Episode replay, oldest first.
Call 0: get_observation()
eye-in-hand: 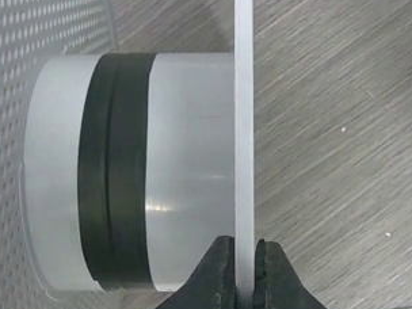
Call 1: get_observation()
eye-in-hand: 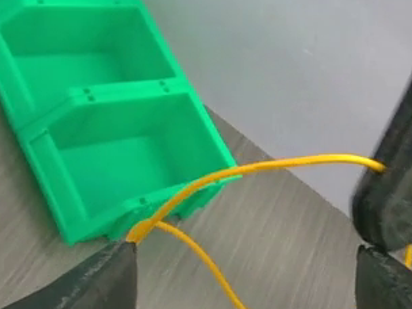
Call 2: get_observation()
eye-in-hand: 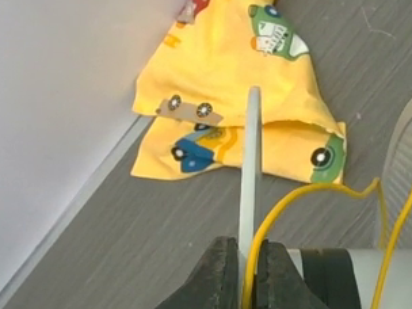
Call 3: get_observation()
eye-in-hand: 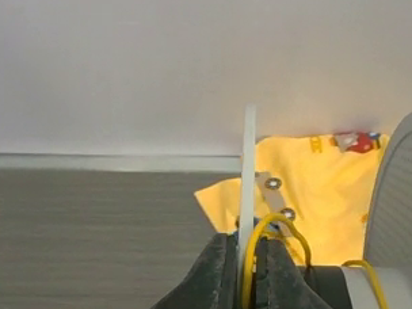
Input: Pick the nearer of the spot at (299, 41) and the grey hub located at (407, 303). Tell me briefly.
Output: The grey hub located at (407, 303) is the nearer one.
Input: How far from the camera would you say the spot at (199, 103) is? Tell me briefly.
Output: Close to 67.4 cm.
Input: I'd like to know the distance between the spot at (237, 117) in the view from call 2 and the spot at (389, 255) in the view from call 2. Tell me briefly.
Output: Close to 38.9 cm.
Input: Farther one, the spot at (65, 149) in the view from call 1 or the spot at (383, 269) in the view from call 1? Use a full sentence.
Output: The spot at (65, 149) in the view from call 1 is further away.
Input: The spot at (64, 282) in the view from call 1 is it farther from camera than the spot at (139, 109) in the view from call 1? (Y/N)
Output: N.
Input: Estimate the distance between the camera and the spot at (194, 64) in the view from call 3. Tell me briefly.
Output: About 63.0 cm.
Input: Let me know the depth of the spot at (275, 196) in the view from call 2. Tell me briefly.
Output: Around 53.7 cm.
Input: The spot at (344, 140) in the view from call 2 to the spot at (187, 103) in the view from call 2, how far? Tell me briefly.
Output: About 20.3 cm apart.
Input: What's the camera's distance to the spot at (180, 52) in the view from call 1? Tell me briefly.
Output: 77.4 cm or so.
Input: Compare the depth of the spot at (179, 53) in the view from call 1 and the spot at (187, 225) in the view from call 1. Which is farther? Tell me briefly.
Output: the spot at (179, 53) in the view from call 1
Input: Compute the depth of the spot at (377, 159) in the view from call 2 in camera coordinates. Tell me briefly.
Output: Looks like 49.1 cm.
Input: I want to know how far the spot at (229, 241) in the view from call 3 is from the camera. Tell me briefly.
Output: Estimated at 13.6 cm.
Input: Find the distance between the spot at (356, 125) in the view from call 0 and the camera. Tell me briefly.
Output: That's 29.7 cm.
